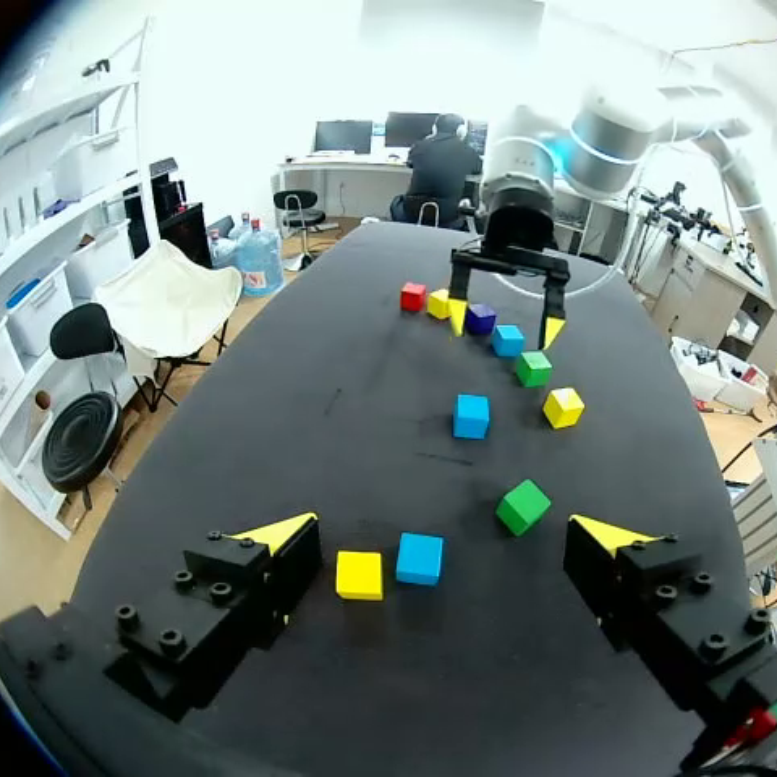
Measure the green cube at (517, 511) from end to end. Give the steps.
Physical span ≈ 4.0 cm
Edges: (505, 524), (540, 490)
Span in pixels = √((540 - 505)² + (524 - 490)²) = 49 px
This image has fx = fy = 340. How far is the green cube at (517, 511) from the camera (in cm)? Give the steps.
Distance from the camera = focal length · physical span / span in pixels = 340 · 4.0 / 49 = 27.8 cm
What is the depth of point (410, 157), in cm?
174.6
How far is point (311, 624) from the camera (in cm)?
19.4
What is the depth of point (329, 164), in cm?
212.7
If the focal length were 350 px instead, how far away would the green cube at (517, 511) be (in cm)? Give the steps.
Distance from the camera = focal length · physical span / span in pixels = 350 · 4.0 / 49 = 28.6 cm
